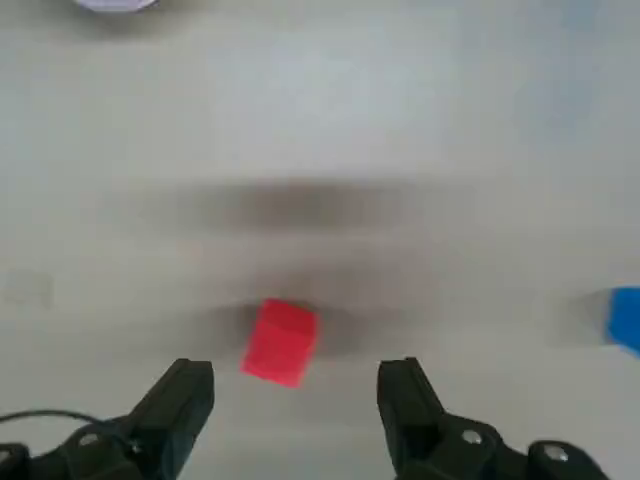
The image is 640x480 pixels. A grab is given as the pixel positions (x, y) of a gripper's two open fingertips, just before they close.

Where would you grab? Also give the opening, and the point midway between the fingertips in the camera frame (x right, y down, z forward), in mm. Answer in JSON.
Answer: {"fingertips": [[237, 320], [323, 346]], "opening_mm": 56, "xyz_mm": [-26, 56, 241]}

